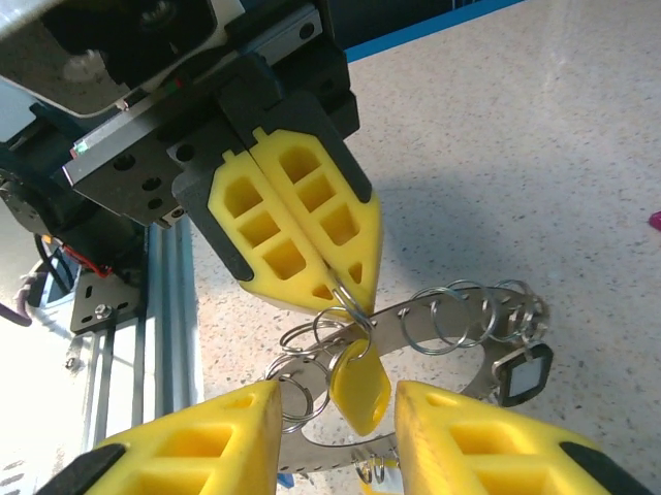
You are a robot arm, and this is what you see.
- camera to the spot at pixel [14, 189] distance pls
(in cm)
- 31.8 centimetres.
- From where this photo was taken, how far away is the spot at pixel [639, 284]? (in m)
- 0.286 metres.
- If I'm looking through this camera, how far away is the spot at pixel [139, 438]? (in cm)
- 6.6 centimetres.
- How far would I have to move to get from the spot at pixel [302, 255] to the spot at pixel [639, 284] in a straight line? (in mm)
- 283 millimetres.
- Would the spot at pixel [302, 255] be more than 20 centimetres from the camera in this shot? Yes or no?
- No.
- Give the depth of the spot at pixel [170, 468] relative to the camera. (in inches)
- 2.3 inches.
